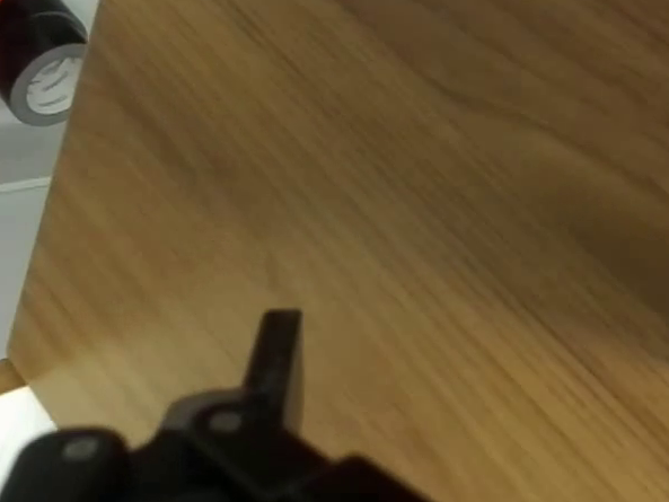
From this vantage point, how far off is point <219, 445>, in meters? Number only.
Answer: 0.111
Find the depth of point <81, 222>. Use meters. Number only.
Answer: 0.319
How far does the camera sit from point <40, 269>, in meters? Number only.
Answer: 0.353
I'm trying to tell which is farther from the camera, point <64, 166> or point <208, 2>.
Answer: point <64, 166>
